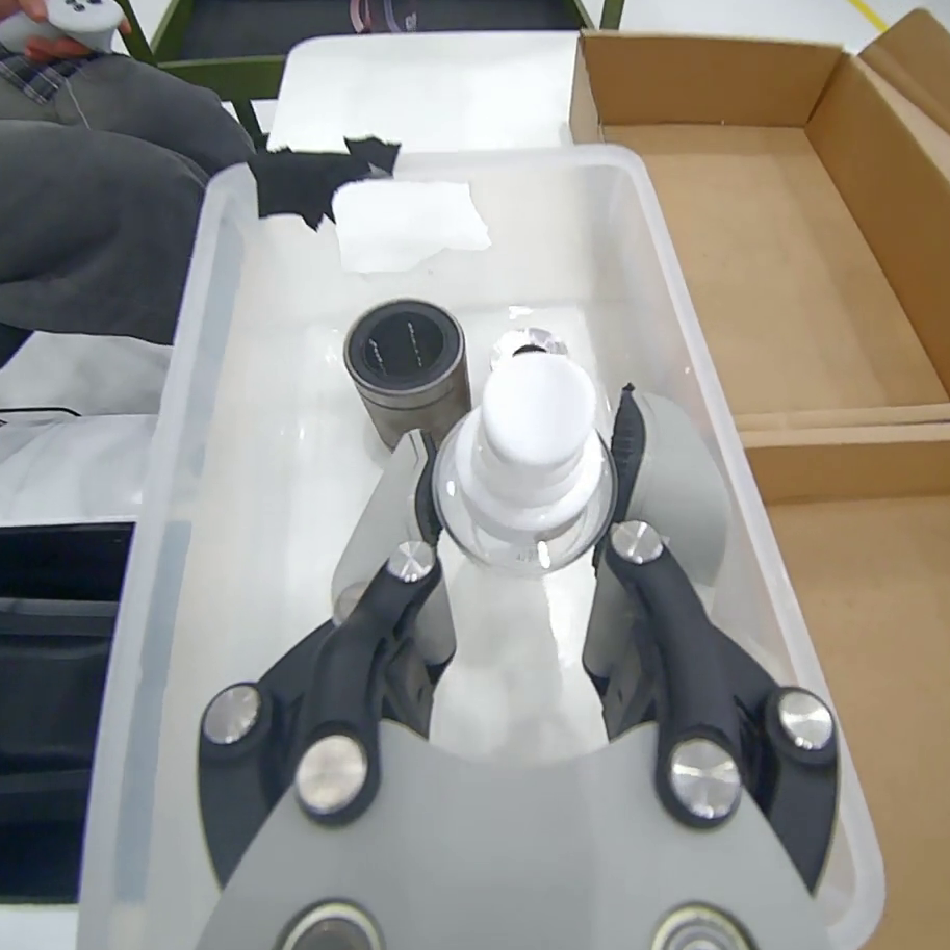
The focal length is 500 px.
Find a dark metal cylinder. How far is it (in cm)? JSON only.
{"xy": [407, 349], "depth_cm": 23.9}
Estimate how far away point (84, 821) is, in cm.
43.4
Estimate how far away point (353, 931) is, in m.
0.045
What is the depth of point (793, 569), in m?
0.247
